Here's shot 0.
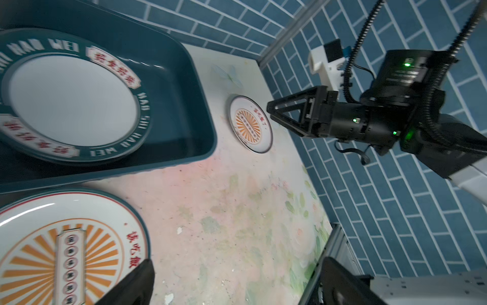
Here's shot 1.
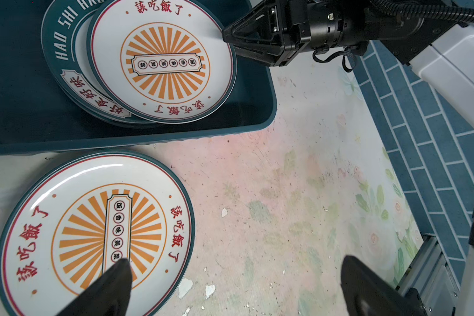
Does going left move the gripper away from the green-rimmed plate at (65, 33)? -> nope
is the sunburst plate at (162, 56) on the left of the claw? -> yep
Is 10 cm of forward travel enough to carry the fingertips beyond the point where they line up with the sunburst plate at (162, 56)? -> nope
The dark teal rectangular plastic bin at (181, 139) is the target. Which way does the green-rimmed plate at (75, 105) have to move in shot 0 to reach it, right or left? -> right
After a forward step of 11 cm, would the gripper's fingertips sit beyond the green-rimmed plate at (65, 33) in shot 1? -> nope
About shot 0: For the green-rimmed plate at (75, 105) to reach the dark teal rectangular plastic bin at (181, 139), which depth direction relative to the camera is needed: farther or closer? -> farther
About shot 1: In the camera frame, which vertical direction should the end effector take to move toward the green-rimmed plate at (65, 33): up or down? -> up
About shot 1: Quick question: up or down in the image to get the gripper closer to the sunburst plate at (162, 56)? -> up
